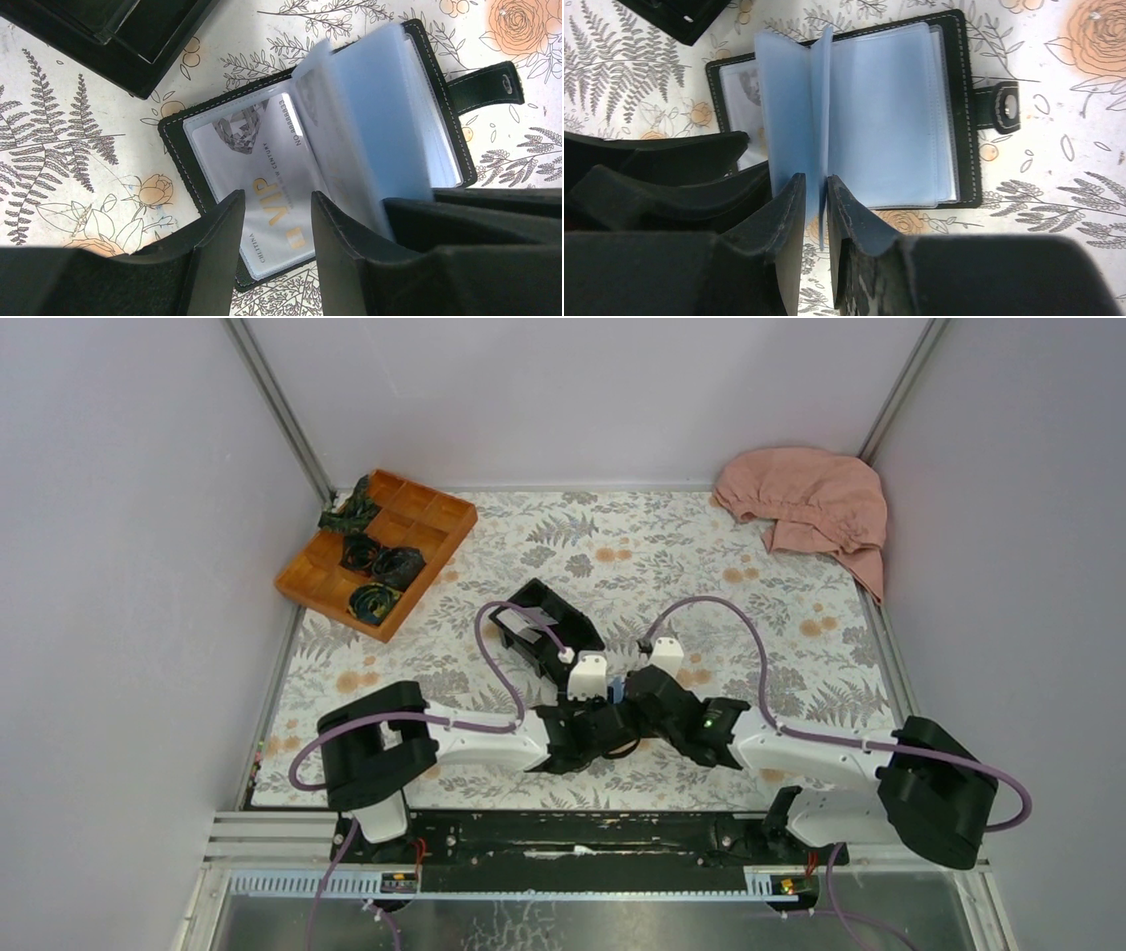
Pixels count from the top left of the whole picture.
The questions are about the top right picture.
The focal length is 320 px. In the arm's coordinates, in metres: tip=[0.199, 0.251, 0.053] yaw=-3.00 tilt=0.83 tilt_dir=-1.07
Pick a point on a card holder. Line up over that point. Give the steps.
Card holder: at (962, 110)
Where the gripper would land: (817, 181)
Gap right in the image ≈ 0.064 m
Gap up in the image ≈ 0.032 m
Image right, in the arm's axes = (cos(yaw), sin(yaw)) = (cos(-3.00), sin(-3.00)) = (-0.990, -0.141)
Image up, in the arm's axes = (-sin(yaw), cos(yaw)) = (0.141, -0.990)
Move = gap right × image right + gap up × image up = 0.064 × (-0.990, -0.141) + 0.032 × (0.141, -0.990) = (-0.059, -0.041) m
New position = tip + move = (0.199, 0.251) + (-0.059, -0.041) = (0.140, 0.210) m
Length of the move = √((-0.059)² + (-0.041)²) = 0.072 m
Lined up already (within 0.02 m)? 0.072 ≥ 0.02, so no
